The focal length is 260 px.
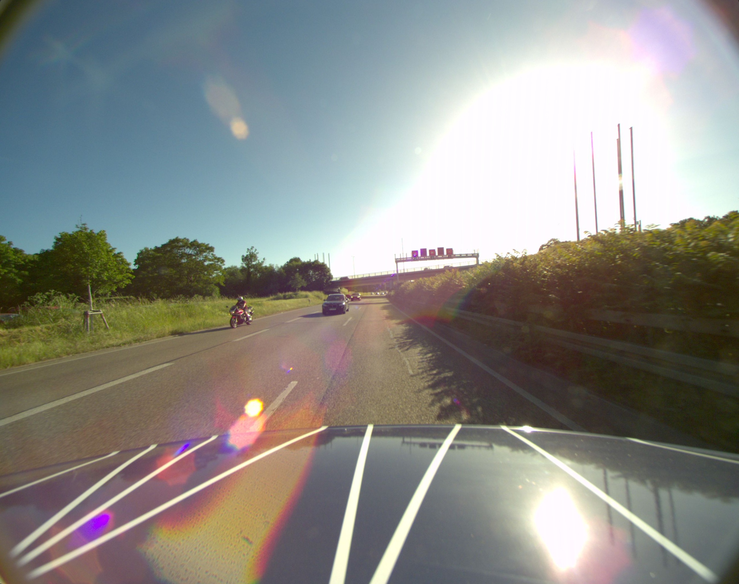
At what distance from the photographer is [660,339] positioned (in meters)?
3.20

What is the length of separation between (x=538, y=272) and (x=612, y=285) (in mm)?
1875

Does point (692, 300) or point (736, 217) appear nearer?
point (692, 300)

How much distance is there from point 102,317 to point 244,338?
7.80 metres

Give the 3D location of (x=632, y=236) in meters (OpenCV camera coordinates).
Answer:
(4.33, -0.96, 4.30)

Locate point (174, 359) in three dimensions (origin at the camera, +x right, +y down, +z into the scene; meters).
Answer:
(-5.52, 1.82, 7.31)

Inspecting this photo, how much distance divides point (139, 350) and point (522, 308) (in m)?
12.0

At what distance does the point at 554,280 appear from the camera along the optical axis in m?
5.89

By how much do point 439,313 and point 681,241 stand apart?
9.17m

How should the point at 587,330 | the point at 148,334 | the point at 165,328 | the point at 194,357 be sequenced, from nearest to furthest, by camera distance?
the point at 587,330, the point at 194,357, the point at 148,334, the point at 165,328

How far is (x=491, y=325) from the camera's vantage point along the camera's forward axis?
7.36m

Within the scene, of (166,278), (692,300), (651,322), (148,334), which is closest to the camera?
(692,300)

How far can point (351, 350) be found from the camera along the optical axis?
25.1 feet

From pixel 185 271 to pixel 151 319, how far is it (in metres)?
48.7

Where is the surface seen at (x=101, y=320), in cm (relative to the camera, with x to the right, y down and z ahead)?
(-1066, 102, 1027)

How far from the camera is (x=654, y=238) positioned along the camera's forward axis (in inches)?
175

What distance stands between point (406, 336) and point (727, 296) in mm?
7775

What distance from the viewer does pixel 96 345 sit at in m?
9.12

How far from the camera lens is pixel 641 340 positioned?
3428mm

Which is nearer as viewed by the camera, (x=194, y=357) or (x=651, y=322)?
(x=651, y=322)

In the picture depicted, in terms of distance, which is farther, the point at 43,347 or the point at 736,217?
the point at 736,217

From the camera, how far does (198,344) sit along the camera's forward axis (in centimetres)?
965

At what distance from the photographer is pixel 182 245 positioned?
2104 inches
